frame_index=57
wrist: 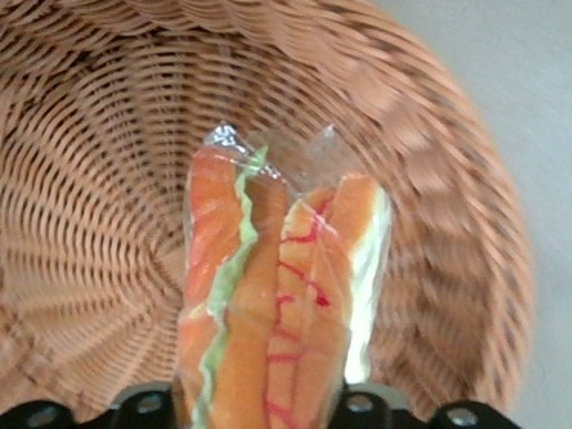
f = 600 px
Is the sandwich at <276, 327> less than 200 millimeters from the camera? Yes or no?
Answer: yes
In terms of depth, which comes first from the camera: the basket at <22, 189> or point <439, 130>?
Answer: point <439, 130>
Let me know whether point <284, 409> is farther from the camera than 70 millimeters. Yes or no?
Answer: yes
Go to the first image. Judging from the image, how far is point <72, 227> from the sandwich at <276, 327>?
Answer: 200 millimeters
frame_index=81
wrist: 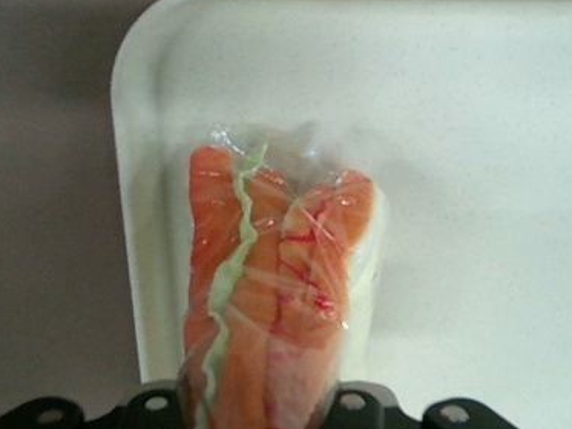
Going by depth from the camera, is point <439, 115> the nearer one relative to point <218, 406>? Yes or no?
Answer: no
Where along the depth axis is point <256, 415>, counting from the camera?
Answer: 116 millimeters
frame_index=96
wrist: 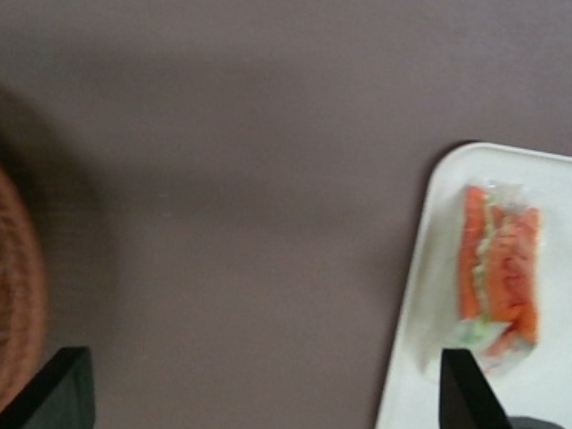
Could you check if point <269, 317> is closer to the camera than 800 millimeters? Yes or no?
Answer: yes
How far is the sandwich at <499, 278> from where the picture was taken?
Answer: 394 millimeters
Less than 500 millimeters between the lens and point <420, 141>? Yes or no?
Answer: yes
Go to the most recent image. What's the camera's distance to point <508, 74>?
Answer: 376 millimeters
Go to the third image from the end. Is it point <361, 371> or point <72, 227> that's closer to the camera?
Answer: point <361, 371>
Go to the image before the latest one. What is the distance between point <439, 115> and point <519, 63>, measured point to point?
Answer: 30 millimeters
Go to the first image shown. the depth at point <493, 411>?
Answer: 114 millimeters
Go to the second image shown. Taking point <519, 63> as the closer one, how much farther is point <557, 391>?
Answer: 44 millimeters
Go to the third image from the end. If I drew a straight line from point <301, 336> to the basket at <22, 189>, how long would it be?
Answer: 221 millimeters
